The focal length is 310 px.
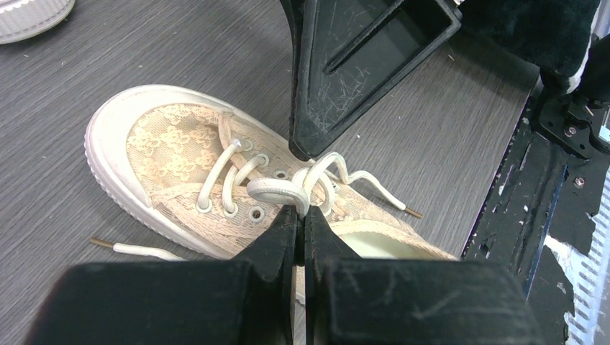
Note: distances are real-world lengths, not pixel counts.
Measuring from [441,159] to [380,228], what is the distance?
0.142 m

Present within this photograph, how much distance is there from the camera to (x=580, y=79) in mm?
323

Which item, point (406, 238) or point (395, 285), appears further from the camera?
point (406, 238)

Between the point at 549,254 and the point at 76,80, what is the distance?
16.49 inches

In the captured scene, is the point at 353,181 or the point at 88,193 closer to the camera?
the point at 88,193

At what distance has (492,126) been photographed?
1.028 ft

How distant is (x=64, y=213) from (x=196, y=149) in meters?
0.097

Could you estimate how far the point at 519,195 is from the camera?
291 mm

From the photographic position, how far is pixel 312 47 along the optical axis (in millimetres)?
129

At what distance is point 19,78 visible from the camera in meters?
0.223

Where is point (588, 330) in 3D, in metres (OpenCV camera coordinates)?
(0.238, 0.131, 0.259)

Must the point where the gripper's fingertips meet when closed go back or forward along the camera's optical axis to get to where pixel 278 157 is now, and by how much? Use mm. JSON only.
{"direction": "forward", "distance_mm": 45}

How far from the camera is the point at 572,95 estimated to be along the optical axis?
0.335m

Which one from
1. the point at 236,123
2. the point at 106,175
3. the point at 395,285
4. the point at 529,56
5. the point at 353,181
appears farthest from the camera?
the point at 529,56

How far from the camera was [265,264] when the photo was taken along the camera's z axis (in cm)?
7.9

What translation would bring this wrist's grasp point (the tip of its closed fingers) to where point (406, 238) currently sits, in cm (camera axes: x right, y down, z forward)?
(6.2, 1.9, 3.2)

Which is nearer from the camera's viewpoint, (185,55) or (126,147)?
(126,147)

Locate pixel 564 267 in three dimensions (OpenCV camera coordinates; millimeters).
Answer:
(231, 82, 273)

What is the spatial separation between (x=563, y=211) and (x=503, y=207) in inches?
2.59

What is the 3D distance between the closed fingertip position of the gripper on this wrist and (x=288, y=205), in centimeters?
1.6

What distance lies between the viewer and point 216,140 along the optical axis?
205 mm

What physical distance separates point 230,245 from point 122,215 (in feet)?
0.304

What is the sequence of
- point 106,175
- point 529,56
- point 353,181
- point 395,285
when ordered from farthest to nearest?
1. point 529,56
2. point 353,181
3. point 106,175
4. point 395,285

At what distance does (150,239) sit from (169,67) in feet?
0.457

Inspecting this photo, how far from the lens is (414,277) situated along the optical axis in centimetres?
3.3

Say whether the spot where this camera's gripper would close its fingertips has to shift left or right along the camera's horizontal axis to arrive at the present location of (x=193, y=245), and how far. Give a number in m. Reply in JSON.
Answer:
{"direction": "left", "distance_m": 0.061}

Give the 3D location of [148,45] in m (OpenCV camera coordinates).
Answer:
(-0.130, -0.107, 0.256)
